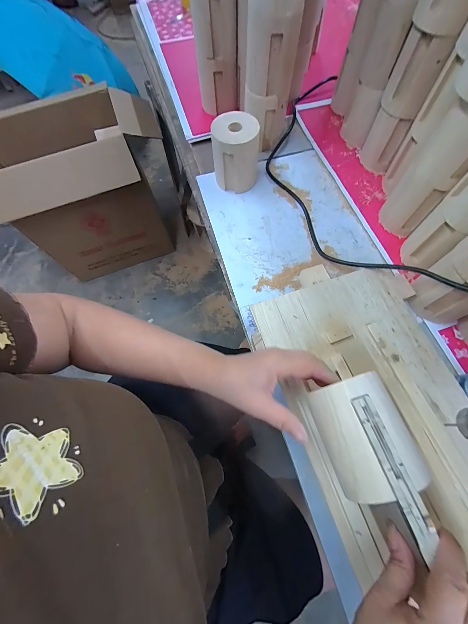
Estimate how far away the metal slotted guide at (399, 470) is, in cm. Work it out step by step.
Endpoints: (360, 395), (434, 556)
Real size ≈ 14.9 cm
Apparent size = sqrt((434 - 360)^2 + (556 - 395)^2) = 177 px
Focal length ≈ 260 px
Distance from the camera = focal length * real size / apparent size = 260 * 14.9 / 177 = 21.9 cm
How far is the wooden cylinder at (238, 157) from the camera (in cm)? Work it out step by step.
Endpoints: (235, 111), (235, 193)
Real size ≈ 14.8 cm
Apparent size = 193 - 111 = 82 px
Distance from the camera = focal length * real size / apparent size = 260 * 14.8 / 82 = 46.9 cm
